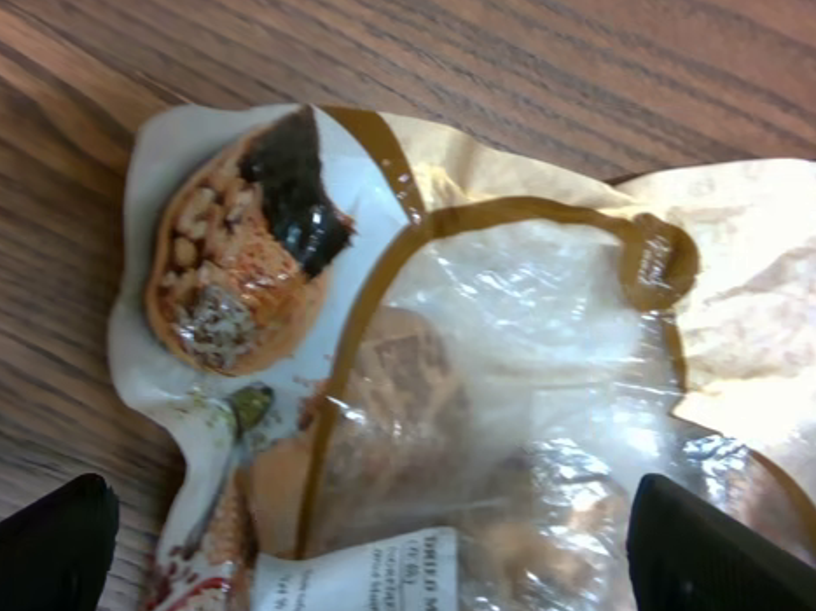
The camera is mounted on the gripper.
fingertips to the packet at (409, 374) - 36 mm.
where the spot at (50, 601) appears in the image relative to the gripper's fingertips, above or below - Below.
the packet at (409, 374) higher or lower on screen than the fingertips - Higher.
